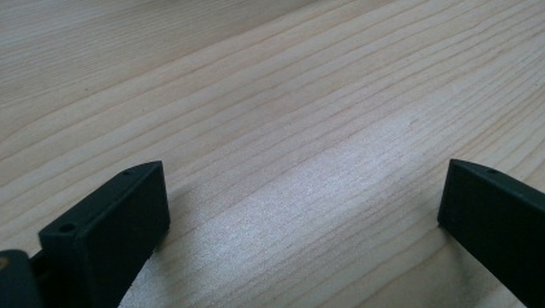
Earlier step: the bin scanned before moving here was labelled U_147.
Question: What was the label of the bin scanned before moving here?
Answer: U_147

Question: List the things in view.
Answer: wooden surface, two gripper fingers

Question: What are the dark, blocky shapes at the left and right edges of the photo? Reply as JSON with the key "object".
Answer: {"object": "gripper fingers"}

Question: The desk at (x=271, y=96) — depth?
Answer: roughly 12.9 centimeters

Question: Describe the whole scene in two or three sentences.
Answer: The camera looks at a pale wooden surface with fine grain lines running diagonally and a soft patch of reflected light. Two dark gripper fingers reach in from the lower left and the right edge. Nothing is held between them, and no other objects are on the surface.

